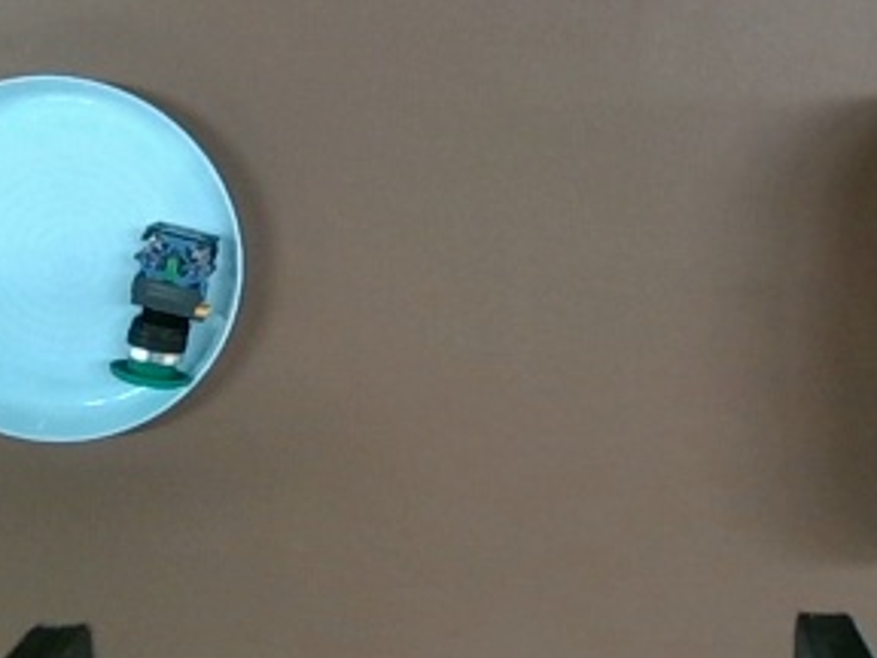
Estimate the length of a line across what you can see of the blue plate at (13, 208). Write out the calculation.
Physical size: about 18.4 cm
Edge pixels: (53, 77), (53, 440)
Apparent size = 440 - 77 = 363 px
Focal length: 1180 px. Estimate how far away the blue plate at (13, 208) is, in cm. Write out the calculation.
Distance from the camera = focal length * physical size / apparent size = 1180 * 18.4 / 363 = 59.8 cm
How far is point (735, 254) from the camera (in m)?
0.63
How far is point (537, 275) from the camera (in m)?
0.62
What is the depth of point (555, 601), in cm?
64.1
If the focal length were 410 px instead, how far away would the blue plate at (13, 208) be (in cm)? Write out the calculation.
Distance from the camera = focal length * physical size / apparent size = 410 * 18.4 / 363 = 20.8 cm
